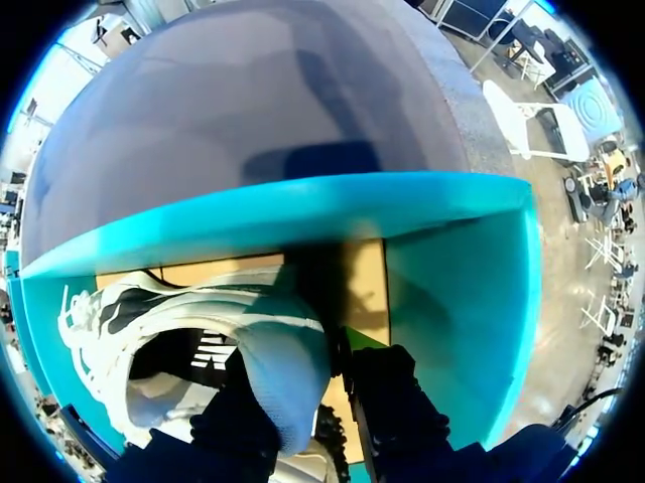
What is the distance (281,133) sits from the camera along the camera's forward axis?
18.0 cm

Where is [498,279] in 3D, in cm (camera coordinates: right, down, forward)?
(6.2, 1.1, 5.5)

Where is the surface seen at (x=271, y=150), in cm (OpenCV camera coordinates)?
(-4.5, -8.9, 17.9)

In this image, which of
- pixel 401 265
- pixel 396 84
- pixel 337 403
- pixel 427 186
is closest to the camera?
pixel 427 186

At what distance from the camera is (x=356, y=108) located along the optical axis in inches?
7.24

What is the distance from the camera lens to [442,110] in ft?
0.621

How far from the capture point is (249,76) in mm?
182

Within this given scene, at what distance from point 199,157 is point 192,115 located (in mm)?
66

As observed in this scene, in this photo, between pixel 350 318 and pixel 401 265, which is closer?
pixel 401 265

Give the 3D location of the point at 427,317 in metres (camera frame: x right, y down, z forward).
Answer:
(0.063, 0.041, 0.109)

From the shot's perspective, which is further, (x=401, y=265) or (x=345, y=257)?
(x=345, y=257)

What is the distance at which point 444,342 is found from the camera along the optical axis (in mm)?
90

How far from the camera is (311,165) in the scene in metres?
0.179

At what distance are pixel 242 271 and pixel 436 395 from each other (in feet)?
0.552

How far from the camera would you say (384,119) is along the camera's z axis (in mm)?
184

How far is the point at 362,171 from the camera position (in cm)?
18.1

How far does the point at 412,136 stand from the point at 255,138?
158mm

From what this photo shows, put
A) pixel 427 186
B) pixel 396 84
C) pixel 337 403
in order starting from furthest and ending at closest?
pixel 396 84, pixel 337 403, pixel 427 186

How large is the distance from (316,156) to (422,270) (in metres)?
0.132

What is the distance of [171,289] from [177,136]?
166 mm

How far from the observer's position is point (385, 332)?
0.562 feet

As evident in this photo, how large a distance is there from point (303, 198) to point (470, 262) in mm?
74

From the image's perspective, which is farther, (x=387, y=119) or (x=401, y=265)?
(x=387, y=119)
